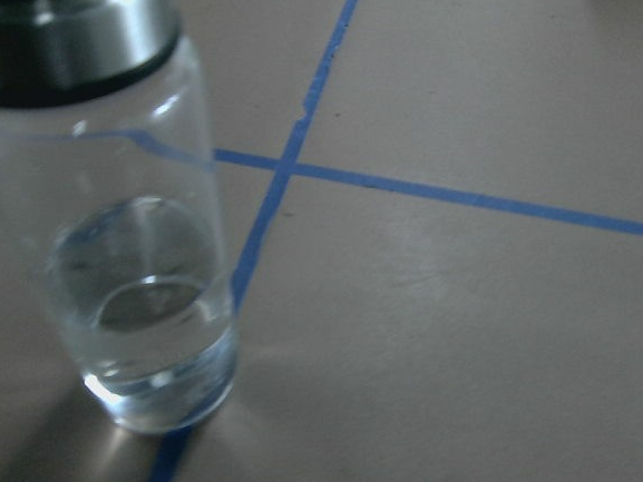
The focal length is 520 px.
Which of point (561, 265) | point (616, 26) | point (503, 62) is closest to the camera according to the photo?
point (561, 265)

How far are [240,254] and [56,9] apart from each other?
161 mm

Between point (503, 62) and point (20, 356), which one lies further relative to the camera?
point (503, 62)

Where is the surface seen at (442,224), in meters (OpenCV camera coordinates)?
(0.068, -0.009, 0.288)

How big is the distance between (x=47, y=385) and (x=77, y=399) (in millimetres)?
15

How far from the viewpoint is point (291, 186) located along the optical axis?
11.87 inches

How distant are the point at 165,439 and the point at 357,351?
0.089 m

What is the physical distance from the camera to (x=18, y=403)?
0.699 ft

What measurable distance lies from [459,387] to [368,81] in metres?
0.234

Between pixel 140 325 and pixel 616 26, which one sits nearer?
pixel 140 325

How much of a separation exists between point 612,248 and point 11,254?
1.041 ft

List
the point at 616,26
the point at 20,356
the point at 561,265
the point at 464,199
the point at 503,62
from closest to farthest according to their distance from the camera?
the point at 20,356
the point at 561,265
the point at 464,199
the point at 503,62
the point at 616,26

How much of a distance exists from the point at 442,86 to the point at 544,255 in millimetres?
157

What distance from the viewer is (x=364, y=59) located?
15.41 inches

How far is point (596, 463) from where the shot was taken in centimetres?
20.9

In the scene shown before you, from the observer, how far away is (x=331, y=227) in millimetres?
283

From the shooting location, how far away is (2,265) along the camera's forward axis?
256 millimetres

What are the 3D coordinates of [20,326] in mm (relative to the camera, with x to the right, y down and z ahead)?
(-137, 39, 235)

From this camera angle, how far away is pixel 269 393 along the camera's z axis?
22.1cm

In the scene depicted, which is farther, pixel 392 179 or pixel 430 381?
pixel 392 179

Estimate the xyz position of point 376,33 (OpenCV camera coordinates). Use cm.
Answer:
(4.4, -16.7, 41.6)

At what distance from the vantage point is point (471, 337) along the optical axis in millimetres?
243

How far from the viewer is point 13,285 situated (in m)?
0.249
